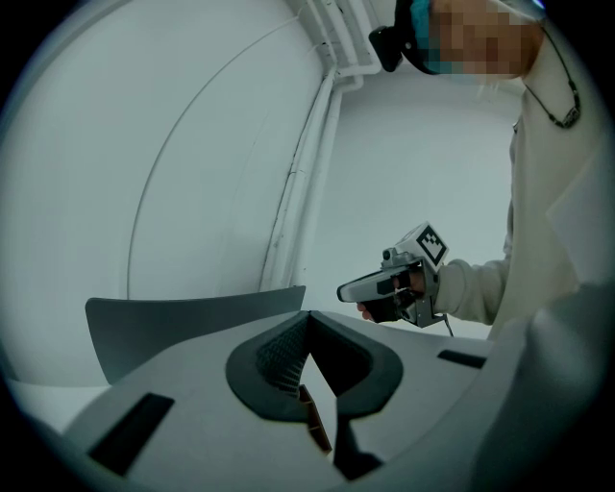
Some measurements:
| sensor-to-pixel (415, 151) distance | 84.5 centimeters |
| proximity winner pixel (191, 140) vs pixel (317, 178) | pixel (191, 140) |
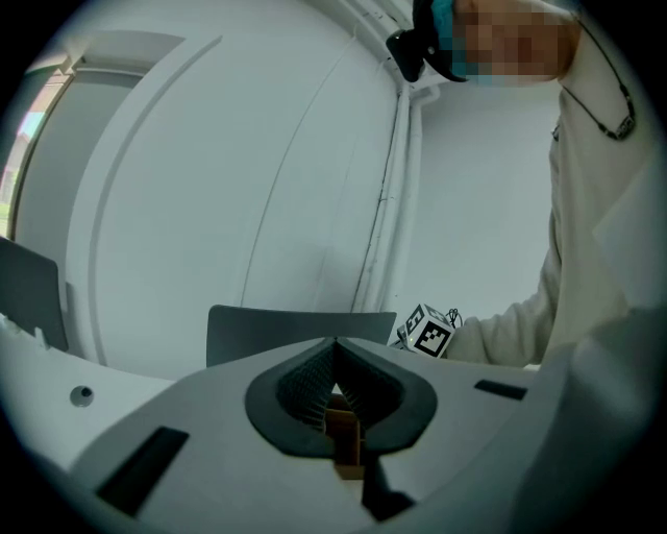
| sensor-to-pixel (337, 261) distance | 65.9 centimeters |
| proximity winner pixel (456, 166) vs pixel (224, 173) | pixel (224, 173) |
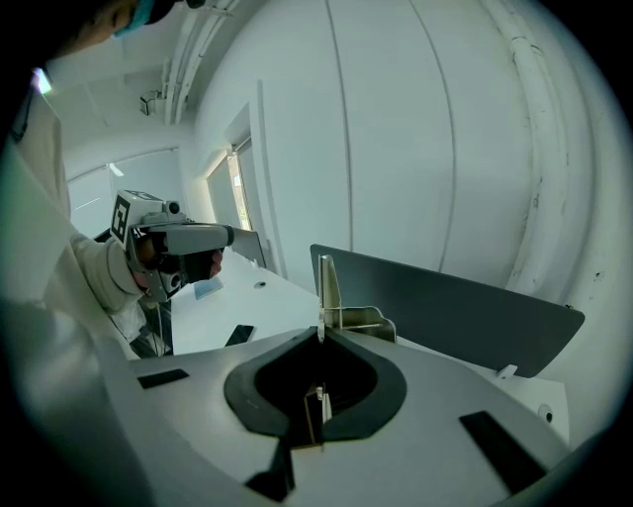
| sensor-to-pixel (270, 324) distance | 50.6 centimeters |
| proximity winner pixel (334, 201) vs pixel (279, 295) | pixel (334, 201) |
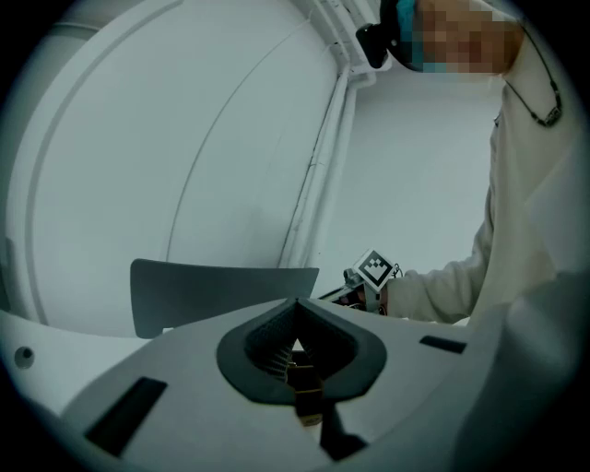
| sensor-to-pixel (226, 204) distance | 45.1 centimeters |
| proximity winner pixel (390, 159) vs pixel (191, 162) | pixel (191, 162) |
